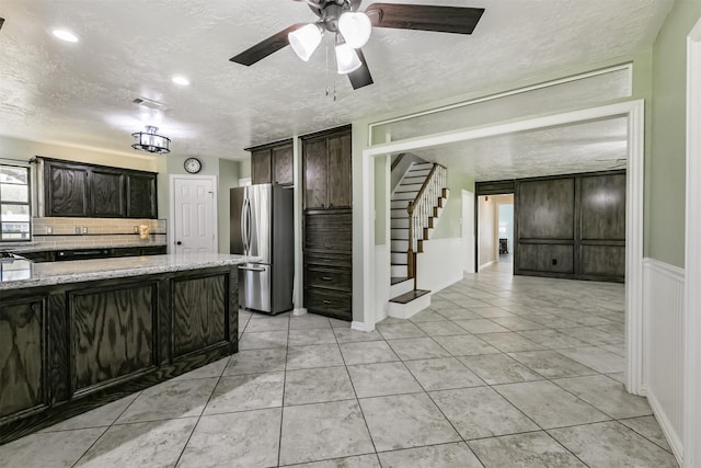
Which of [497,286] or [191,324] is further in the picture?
[497,286]

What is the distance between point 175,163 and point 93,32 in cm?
389

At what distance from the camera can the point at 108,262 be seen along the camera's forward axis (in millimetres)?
2508

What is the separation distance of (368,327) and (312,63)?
9.04 feet

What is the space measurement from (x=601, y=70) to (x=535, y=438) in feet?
8.65

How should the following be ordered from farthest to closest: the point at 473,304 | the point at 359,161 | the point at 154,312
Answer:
the point at 473,304, the point at 359,161, the point at 154,312

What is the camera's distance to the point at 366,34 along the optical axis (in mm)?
1382

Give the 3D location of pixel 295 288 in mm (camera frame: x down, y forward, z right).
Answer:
(769, 4355, -777)

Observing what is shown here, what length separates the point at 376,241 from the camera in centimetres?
394

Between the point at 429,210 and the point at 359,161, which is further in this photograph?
the point at 429,210

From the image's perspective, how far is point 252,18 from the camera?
1.88 meters

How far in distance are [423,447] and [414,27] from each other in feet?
7.20

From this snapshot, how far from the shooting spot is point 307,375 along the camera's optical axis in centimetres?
254

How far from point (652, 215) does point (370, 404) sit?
229 cm

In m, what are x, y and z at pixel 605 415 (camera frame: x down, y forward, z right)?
(1.16, 1.97, 1.62)

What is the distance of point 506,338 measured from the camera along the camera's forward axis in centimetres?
336

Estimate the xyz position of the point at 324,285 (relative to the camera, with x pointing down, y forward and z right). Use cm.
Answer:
(69, 416, -35)

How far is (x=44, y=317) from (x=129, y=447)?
0.93 m

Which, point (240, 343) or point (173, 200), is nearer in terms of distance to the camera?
point (240, 343)

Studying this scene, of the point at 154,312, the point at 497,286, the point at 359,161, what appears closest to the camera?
the point at 154,312

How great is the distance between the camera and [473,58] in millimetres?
2342

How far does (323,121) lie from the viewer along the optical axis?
374cm

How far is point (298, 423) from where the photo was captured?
1.91m
